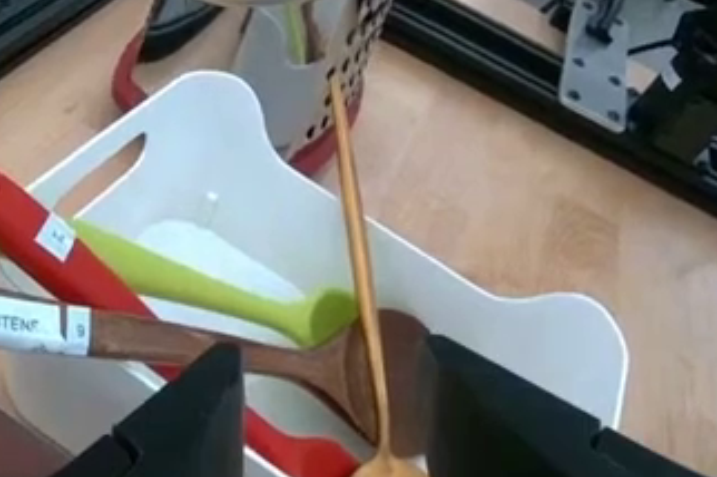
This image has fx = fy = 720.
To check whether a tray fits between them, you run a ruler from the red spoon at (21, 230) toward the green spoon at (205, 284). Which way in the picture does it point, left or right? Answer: right
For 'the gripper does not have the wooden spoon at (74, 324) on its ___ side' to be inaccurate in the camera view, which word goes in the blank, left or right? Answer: left
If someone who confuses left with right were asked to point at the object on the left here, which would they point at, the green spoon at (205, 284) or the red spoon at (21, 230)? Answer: the green spoon
